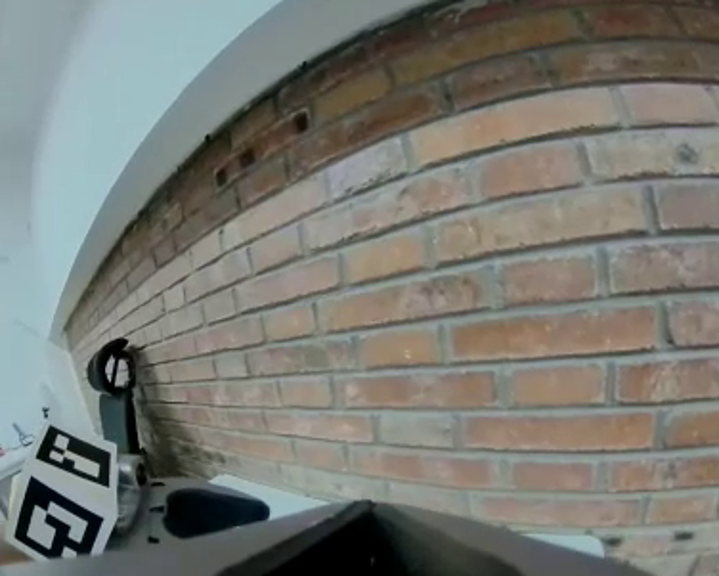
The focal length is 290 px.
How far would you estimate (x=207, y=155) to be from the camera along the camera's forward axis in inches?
20.72

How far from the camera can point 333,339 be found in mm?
402

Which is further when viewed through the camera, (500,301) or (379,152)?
(379,152)

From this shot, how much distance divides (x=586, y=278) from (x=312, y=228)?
1.109 feet

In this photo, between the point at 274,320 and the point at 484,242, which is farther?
the point at 274,320

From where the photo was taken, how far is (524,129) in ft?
0.90

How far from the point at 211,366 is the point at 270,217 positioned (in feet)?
1.08

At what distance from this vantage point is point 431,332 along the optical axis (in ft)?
1.08

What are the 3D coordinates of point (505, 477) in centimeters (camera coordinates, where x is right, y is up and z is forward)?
(18.1, -22.7, 27.6)

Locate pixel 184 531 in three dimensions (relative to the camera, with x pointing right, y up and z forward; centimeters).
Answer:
(-16.4, -20.0, 17.7)

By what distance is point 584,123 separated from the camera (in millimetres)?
242

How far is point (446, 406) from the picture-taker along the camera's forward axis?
31.8 centimetres

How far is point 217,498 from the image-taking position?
0.673ft

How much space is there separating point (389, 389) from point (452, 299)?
14.4cm

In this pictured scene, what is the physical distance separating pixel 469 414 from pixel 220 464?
1.986ft

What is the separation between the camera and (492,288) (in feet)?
0.96

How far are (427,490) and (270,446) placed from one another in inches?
12.26

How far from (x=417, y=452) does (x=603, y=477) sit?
240 millimetres

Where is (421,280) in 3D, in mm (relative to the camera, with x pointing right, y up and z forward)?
(72, 10, 335)

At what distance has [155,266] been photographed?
65.3 cm

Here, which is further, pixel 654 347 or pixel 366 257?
pixel 366 257
